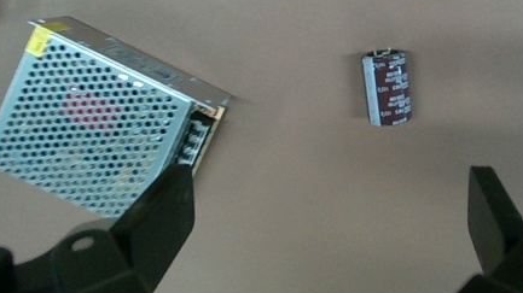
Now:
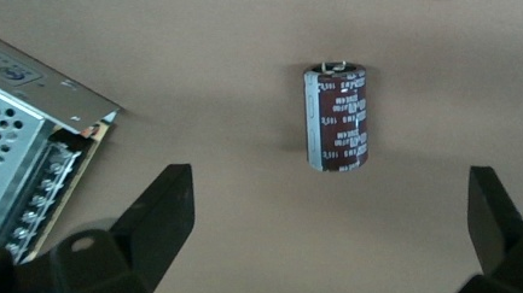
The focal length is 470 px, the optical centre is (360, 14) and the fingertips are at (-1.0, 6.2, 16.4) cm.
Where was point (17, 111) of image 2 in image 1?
[173, 98]
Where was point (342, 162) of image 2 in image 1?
[394, 118]
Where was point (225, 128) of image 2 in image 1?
[307, 103]
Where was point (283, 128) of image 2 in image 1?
[349, 100]
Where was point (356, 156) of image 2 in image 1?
[404, 113]
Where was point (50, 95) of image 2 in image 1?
[188, 87]
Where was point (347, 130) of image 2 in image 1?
[396, 95]
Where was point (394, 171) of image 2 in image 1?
[432, 127]
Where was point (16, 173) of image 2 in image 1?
[174, 141]
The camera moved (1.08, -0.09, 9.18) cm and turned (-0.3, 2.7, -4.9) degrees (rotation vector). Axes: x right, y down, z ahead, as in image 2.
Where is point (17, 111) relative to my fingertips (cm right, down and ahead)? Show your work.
Same point in image 1: (173, 98)
Lens distortion: small
With the camera's turn undone = (173, 98) rotated by (0.3, -2.7, 4.9) degrees = (140, 80)
Parallax in x = 140 − 17 = 123 px
Pixels from centre = 140 − 360 = -220 px
Depth = (focal length × move right − pixels from centre × move ahead) / parallax = (470 × 1.08 − (-220) × 9.18) / 123 = (507.6 − (-2019.6)) / 123 = 2527.2 / 123 = 20.5 cm
Right of the camera ≈ -15.1 cm
Down from the camera ≈ 4.3 cm
Offset = (right, down, depth) − fingertips = (-15.1, 4.3, 20.5) − (-1.0, 6.2, 16.4) = (-14.1, -1.9, 4.1) cm
Is that point where the fingertips would close? no
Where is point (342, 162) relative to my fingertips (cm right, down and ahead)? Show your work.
Same point in image 1: (394, 118)
Lens distortion: small
With the camera's turn undone = (394, 118) rotated by (0.3, -2.7, 4.9) degrees = (363, 117)
Parallax in y = 117 − 162 = -45 px
Pixels from centre = 117 − 14 = 103 px
Depth = (focal length × move down − pixels from centre × move ahead) / parallax = (470 × (-0.09) − 103 × 9.18) / (-45) = (-42.3 − 945.54) / (-45) = -987.84 / (-45) = 22.0 cm
Right of the camera = (x − centre x) × depth / focal length = (342 − 360) × 22.0 / 470 = -0.8 cm
Down from the camera = (y − centre y) × depth / focal length = (162 − 14) × 22.0 / 470 = 6.9 cm
Offset = (right, down, depth) − fingertips = (-0.8, 6.9, 22.0) − (-1.0, 6.2, 16.4) = (0.2, 0.7, 5.6) cm
Is that point where the fingertips would close? no
